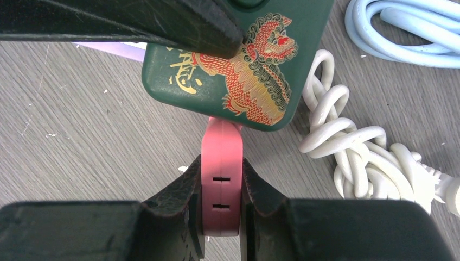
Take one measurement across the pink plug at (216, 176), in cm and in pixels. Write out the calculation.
Actual size ≈ 1.7 cm
Endpoints: (201, 176), (242, 177)
Size in the image = sqrt((242 - 201)^2 + (177 - 176)^2) = 41 px
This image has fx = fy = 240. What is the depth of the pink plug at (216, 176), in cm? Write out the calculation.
Distance from the camera = focal length * actual size / size in the image = 240 * 1.7 / 41 = 10.0 cm
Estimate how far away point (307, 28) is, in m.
0.07
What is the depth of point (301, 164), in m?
0.18
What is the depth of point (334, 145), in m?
0.13
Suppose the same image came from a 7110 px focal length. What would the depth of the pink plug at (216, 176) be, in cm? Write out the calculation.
Distance from the camera = focal length * actual size / size in the image = 7110 * 1.7 / 41 = 294.8 cm
